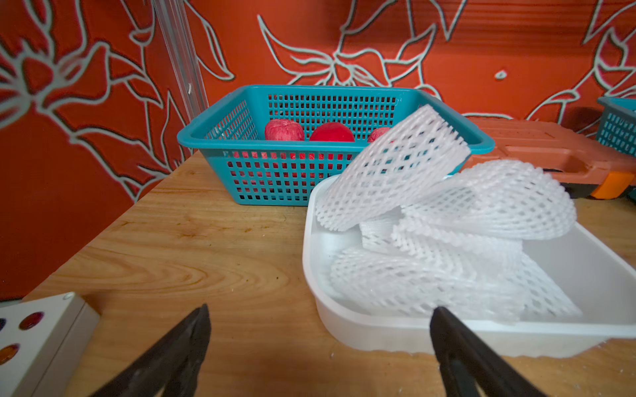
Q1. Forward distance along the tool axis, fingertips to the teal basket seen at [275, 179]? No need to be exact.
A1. Estimated 7 in.

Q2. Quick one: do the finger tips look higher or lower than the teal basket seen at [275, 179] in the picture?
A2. In the picture, the finger tips appear lower than the teal basket seen at [275, 179].

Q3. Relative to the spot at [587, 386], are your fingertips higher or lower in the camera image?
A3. In the camera image, the fingertips appear higher than the spot at [587, 386].

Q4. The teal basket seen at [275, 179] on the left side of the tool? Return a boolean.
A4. true

